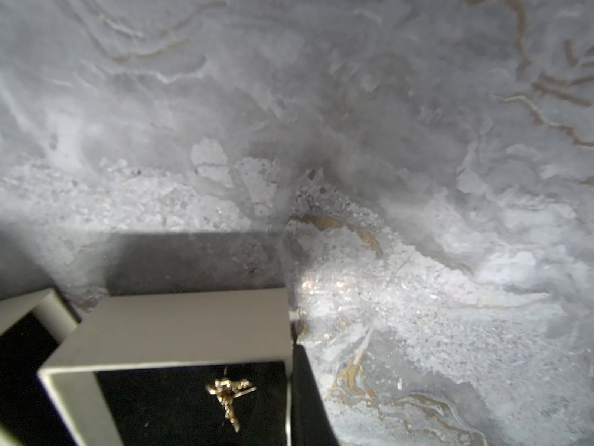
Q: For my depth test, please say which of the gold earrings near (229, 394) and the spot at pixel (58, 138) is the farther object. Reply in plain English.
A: I'd go with the gold earrings near (229, 394).
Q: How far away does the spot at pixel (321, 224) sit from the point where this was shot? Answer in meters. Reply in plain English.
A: Depth: 0.096 meters.
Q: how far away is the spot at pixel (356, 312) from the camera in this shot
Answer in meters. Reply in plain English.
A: I'd say 0.112 meters.
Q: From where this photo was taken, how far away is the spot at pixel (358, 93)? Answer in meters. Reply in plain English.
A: About 0.081 meters from the camera.
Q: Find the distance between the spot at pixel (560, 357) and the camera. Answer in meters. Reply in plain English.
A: Somewhere near 0.132 meters.
